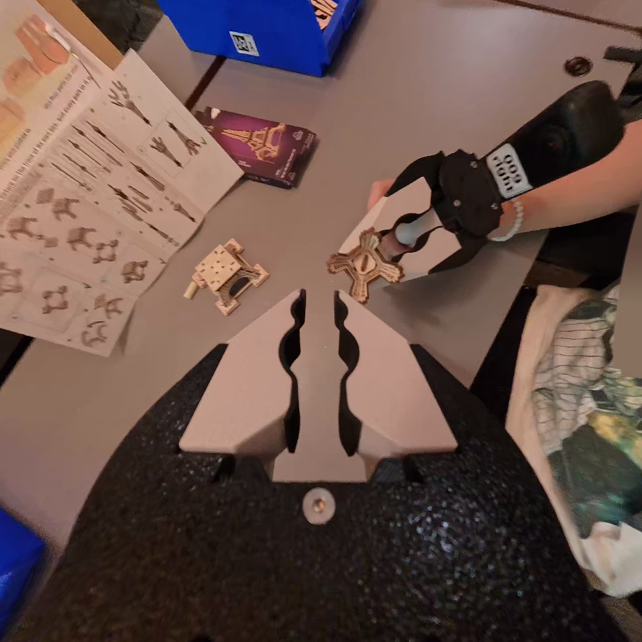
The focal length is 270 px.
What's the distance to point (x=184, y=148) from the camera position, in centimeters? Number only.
36.6
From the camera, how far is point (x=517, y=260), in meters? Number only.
0.344
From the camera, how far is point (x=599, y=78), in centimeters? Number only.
37.2
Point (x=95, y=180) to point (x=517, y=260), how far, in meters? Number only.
0.533
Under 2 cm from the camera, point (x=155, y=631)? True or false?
false
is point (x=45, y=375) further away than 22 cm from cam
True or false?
true
